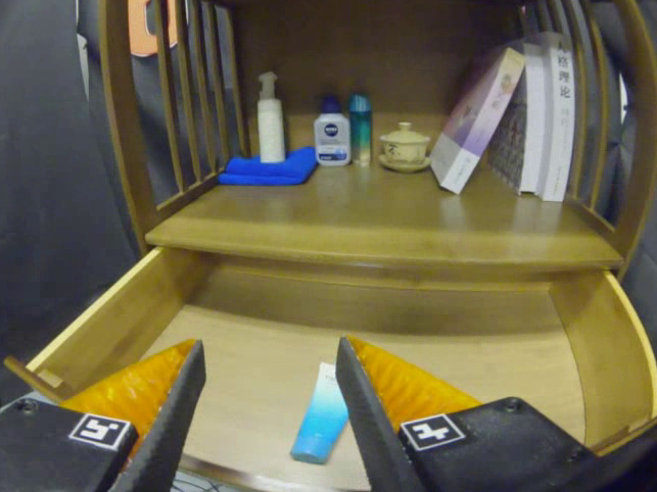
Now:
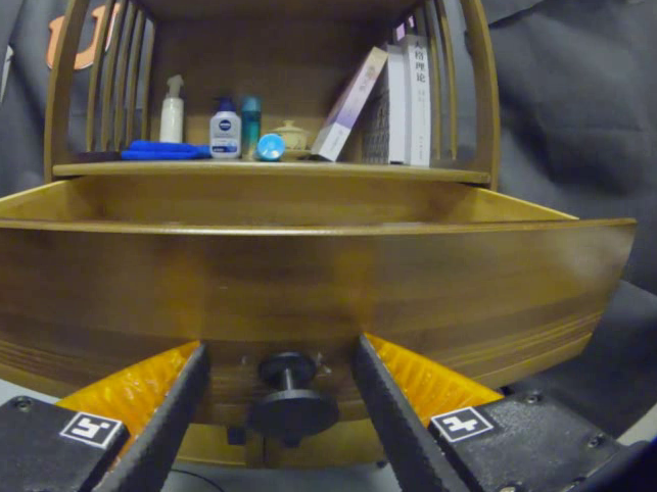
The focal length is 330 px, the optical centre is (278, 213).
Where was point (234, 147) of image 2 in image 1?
[343, 154]
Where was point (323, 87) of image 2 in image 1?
[441, 75]
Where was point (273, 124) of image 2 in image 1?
[386, 124]
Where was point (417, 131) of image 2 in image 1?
[556, 159]
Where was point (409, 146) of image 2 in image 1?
[545, 177]
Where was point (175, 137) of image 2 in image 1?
[276, 144]
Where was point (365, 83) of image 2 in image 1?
[499, 97]
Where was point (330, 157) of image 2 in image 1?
[455, 190]
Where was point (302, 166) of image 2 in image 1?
[423, 257]
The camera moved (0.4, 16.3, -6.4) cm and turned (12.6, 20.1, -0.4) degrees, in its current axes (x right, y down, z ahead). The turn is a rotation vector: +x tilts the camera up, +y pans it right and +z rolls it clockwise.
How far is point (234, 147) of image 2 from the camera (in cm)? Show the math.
In image 1: (343, 154)
Lens distortion: too large to triangulate
Estimated depth: about 64.6 cm
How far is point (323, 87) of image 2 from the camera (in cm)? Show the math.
In image 1: (441, 75)
Lens distortion: too large to triangulate
Estimated depth: about 65.9 cm
